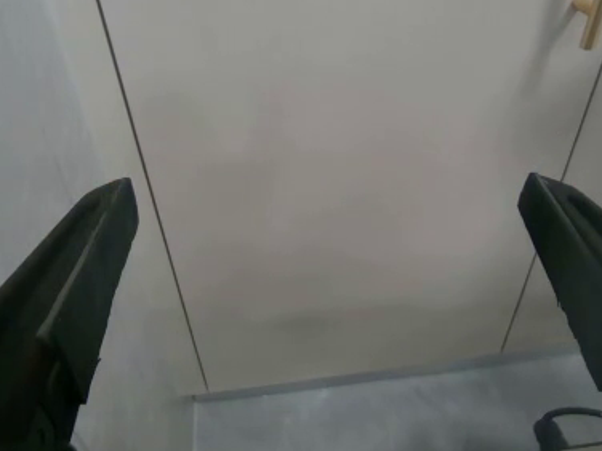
Operator: Give the 3D distance separating point (x=226, y=315) and point (x=516, y=98). Answer in cm.
Robot: I get 37.4 centimetres.
Operator: Let me know the depth of point (x=178, y=179). Answer in cm.
Robot: That's 46.7 centimetres.
Operator: I'd like to know the distance between point (x=338, y=191) and point (x=372, y=91). Answer in cm.
Robot: approx 10.3 centimetres
Operator: Depth to point (x=372, y=91), please. Answer in cm.
Robot: That's 42.9 centimetres.
Operator: Give an estimate of the distance between point (x=348, y=69) and point (x=164, y=235). Answer in cm.
Robot: Approximately 23.7 centimetres.
